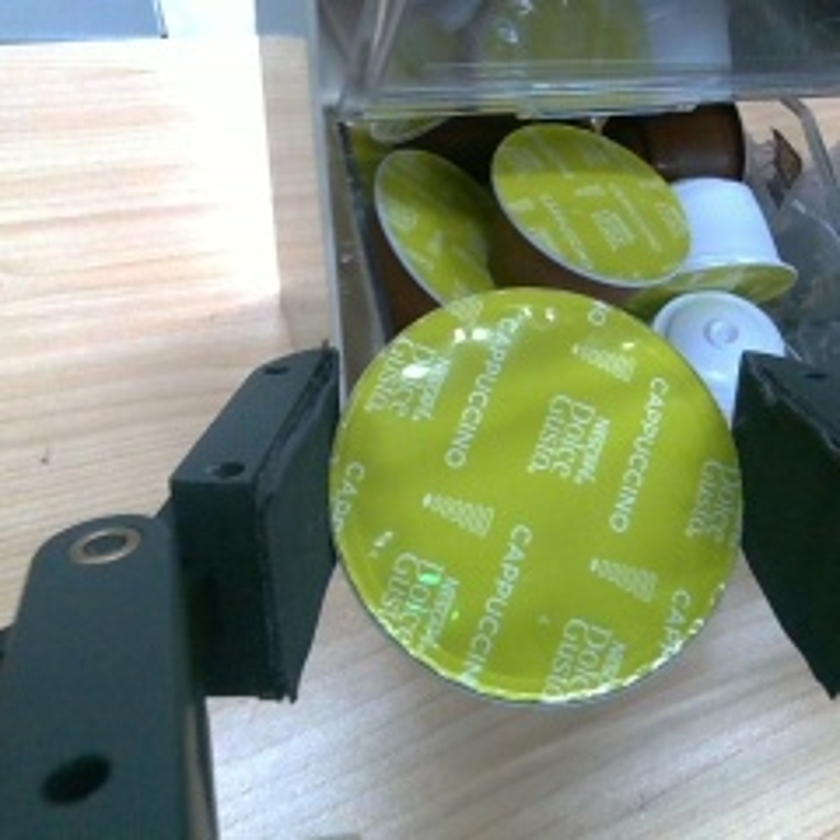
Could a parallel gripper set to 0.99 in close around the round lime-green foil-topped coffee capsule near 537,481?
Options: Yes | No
No
